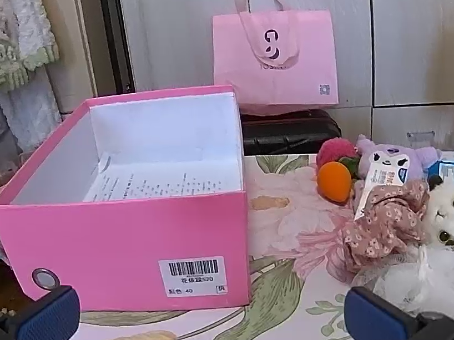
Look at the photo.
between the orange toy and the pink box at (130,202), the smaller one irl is the orange toy.
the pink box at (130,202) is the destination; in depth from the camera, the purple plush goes closer
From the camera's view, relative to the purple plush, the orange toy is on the left.
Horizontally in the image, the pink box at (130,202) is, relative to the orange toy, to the left.
